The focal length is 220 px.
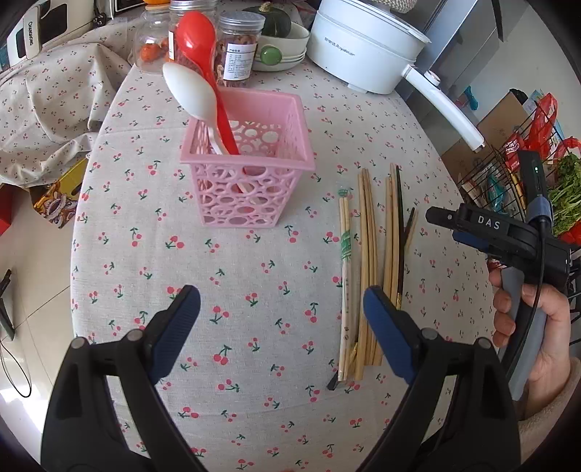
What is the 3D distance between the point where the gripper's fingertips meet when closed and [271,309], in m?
0.06

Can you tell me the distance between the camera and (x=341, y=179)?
10.24 inches

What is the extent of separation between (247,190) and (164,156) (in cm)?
13.4

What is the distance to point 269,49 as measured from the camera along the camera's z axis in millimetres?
234

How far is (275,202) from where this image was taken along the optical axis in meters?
0.17

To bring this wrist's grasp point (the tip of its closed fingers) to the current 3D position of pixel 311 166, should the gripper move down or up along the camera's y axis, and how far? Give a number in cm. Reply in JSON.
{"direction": "up", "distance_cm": 7.0}

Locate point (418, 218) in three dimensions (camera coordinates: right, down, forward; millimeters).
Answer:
(195, -14, 272)

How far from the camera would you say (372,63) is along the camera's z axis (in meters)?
0.29

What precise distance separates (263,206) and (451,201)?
346 mm

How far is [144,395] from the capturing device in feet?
0.13

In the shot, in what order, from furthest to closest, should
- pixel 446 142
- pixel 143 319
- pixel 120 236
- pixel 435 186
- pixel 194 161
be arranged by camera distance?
pixel 446 142 > pixel 435 186 > pixel 120 236 > pixel 143 319 > pixel 194 161

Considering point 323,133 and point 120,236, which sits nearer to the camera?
point 120,236

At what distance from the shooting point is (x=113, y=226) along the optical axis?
17.4 centimetres

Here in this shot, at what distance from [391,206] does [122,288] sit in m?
0.31

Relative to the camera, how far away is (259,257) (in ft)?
0.66

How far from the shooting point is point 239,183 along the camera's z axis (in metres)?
0.14

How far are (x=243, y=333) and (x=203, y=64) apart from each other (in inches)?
8.22

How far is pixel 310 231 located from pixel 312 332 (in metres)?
0.10

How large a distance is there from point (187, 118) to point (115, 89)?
0.30 m

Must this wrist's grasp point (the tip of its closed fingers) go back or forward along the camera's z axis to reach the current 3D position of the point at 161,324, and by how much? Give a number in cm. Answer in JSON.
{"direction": "back", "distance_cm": 5.8}

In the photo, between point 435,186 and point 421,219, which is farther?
point 435,186

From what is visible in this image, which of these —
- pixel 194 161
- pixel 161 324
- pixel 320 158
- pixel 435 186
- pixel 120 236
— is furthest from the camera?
pixel 435 186

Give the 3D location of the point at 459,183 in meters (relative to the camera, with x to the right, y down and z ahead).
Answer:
(0.495, -0.122, 0.461)

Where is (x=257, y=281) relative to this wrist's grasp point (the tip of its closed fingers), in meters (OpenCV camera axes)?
(-0.020, 0.012, 0.060)

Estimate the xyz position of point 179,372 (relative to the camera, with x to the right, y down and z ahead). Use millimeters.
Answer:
(-84, 119, 142)

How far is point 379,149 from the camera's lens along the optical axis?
30.5cm

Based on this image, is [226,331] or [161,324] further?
[226,331]
